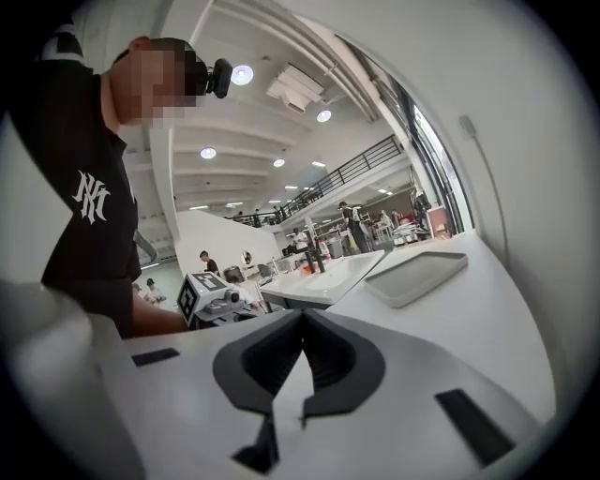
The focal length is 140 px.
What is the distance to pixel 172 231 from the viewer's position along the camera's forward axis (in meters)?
2.91

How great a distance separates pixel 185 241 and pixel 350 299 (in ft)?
16.39

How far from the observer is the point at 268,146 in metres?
4.86

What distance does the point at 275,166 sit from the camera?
5835mm

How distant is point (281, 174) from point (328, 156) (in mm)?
2152

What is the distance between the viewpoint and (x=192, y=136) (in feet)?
9.93

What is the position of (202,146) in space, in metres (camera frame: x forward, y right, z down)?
(3.548, -3.304, -3.062)

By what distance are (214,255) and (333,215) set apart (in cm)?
488.2

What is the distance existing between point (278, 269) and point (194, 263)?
267.2 centimetres

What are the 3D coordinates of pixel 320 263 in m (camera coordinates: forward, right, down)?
(1.041, 0.126, 0.175)

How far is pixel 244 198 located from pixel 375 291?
7.41 metres

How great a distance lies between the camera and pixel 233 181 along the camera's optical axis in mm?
5798

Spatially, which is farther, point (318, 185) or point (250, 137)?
point (318, 185)

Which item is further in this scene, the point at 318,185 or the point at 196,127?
the point at 318,185

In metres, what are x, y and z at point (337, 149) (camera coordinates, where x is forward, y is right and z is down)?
(4.851, 1.301, -3.506)

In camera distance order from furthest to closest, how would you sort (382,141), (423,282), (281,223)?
1. (281,223)
2. (382,141)
3. (423,282)

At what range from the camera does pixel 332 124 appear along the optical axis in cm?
443.7

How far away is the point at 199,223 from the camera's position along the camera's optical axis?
4.16 meters

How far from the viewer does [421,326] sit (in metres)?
0.25

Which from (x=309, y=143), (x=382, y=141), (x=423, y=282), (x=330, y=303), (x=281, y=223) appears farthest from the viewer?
(x=281, y=223)

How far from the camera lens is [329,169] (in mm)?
5290

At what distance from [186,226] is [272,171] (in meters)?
4.21
